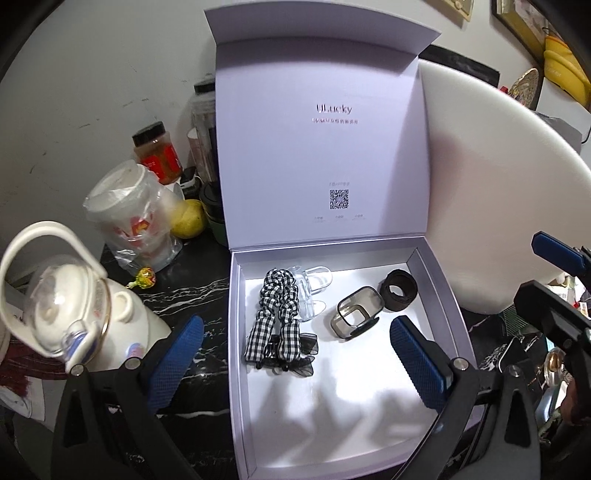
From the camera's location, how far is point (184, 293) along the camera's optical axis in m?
0.256

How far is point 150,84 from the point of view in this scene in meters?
0.237

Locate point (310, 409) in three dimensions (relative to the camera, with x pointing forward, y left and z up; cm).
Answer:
(17.8, -1.6, -15.3)

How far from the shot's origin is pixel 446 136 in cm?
17.1

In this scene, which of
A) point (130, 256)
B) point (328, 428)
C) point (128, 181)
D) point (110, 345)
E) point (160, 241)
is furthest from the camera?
point (160, 241)

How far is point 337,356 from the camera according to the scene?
0.210 metres

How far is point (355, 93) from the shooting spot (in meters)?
0.176

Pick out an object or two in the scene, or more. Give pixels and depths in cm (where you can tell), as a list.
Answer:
- black band (399, 290)
- open lilac gift box (445, 295): 20.1 cm
- black-and-white checked hair tie (277, 318)
- lemon (188, 218): 27.5 cm
- lollipop (144, 277): 24.3 cm
- white cartoon kettle (74, 314)

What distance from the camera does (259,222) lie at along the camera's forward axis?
214 mm

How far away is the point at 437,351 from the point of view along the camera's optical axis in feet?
0.236

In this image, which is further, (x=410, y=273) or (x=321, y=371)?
(x=410, y=273)

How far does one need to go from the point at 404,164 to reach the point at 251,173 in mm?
155

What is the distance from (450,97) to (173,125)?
40.5 centimetres

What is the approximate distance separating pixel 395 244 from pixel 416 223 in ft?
0.117

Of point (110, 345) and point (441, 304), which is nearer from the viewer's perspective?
point (110, 345)

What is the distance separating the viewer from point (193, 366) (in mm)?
203

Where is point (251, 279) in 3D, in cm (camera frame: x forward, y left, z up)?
(26.2, 5.0, -3.5)

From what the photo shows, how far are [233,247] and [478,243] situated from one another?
0.860 feet
